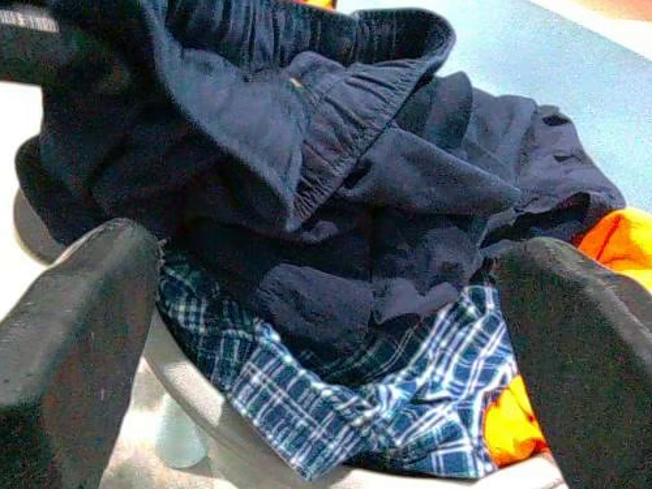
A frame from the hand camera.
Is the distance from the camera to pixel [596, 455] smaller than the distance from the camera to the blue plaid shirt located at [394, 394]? Yes
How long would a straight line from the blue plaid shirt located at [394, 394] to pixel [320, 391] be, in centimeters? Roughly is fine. 3 cm
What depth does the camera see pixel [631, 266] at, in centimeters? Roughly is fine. 35 cm
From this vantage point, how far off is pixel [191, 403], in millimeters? 255 mm
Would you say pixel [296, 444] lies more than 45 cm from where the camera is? No
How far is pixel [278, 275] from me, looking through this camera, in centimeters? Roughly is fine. 28 cm
